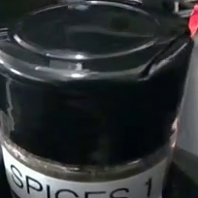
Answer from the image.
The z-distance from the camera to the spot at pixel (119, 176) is 6.7 cm.
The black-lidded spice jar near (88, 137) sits 6.1 cm from the camera.
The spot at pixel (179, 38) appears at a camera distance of 6.5 cm.
